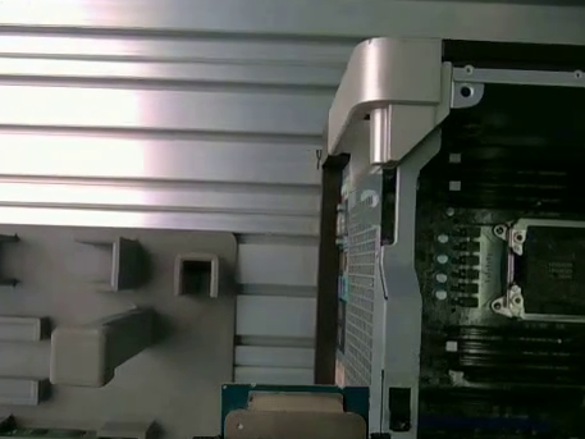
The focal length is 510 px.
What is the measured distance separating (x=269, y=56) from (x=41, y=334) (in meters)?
0.278

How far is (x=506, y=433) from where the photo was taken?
1.136 feet

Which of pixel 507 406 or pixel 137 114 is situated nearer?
pixel 507 406

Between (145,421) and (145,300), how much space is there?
0.307 ft

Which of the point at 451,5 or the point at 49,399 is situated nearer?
the point at 49,399

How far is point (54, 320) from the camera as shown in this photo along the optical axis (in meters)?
0.377

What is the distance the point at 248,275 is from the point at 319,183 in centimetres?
9.1

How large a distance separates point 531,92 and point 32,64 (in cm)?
36.0

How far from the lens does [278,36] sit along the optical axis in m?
0.414

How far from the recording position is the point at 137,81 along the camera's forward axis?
40.4 centimetres

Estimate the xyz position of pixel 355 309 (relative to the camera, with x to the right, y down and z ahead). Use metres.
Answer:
(0.038, 0.054, 0.306)

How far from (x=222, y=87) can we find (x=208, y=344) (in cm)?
20.2

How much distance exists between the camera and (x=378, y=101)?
0.782ft

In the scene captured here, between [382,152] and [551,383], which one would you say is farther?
[551,383]

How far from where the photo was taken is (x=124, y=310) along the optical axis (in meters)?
0.381

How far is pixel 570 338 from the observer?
381 millimetres

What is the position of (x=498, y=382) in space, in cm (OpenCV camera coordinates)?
(15.2, 12.0, 37.4)

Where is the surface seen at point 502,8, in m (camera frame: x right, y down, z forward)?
(0.167, -0.168, 0.427)

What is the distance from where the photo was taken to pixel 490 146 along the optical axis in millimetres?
388

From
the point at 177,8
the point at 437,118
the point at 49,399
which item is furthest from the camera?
the point at 177,8

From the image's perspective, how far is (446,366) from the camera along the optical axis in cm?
37.4

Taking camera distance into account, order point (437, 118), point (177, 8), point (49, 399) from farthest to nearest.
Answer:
point (177, 8) → point (49, 399) → point (437, 118)

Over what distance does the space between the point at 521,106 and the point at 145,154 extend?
0.266m
